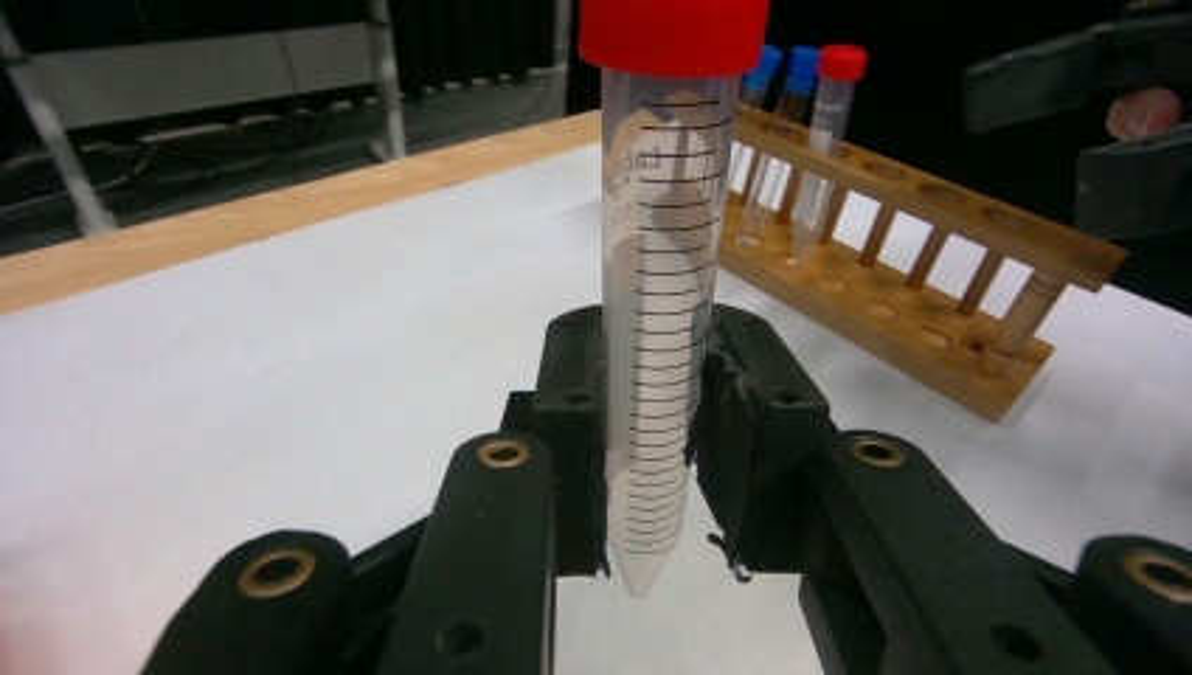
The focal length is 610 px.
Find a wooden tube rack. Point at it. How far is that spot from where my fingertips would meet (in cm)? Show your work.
Where the fingertips would meet: pixel (648, 379), depth: about 11.4 cm
Wooden tube rack: pixel (974, 355), depth: about 30.8 cm
Forward = object depth - fingertip depth = 30.8 - 11.4 = 19.4 cm
Right of the fingertips: about 18.2 cm
Down from the fingertips: about 0.1 cm
Total distance = sqrt(forward^2 + right^2 + down^2) = sqrt(19.4^2 + 18.2^2 + 0.1^2) = 26.6 cm
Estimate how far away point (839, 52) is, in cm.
28.5
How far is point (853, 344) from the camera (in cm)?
33.0
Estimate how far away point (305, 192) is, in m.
0.447
